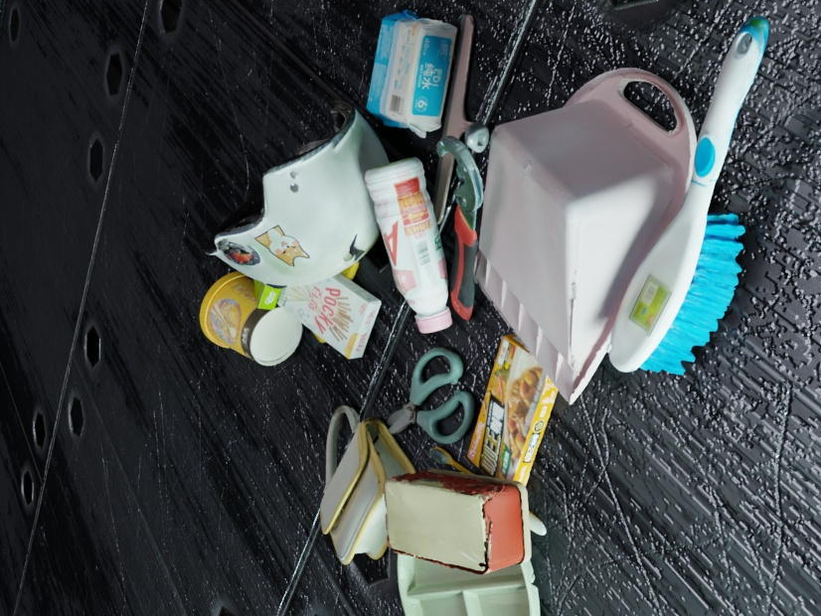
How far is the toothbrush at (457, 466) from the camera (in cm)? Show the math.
Edges: (431, 449), (546, 533)
True size parallel to the image plane: about 15.9 cm
Size in the image = sqrt((546 - 431)^2 + (533 - 449)^2) = 142 px
Focal length: about 910 px
Distance from the camera = focal length * true size / size in the image = 910 * 15.9 / 142 = 101.9 cm
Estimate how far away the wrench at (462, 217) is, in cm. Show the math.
Edges: (453, 137), (470, 318)
True size parallel to the image plane: about 18.8 cm
Size in the image = sqrt((470 - 453)^2 + (318 - 137)^2) = 182 px
Distance from the camera = focal length * true size / size in the image = 910 * 18.8 / 182 = 94.0 cm
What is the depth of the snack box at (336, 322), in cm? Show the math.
Edges: (286, 288), (366, 345)
True size parallel to the image plane: about 13.3 cm
Size in the image = sqrt((366 - 286)^2 + (345 - 288)^2) = 98 px
Distance from the camera = focal length * true size / size in the image = 910 * 13.3 / 98 = 123.5 cm
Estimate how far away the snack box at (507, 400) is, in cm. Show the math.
Edges: (524, 347), (486, 474)
True size parallel to the image plane: about 14.0 cm
Size in the image = sqrt((524 - 486)^2 + (474 - 347)^2) = 133 px
Distance from the camera = focal length * true size / size in the image = 910 * 14.0 / 133 = 95.8 cm
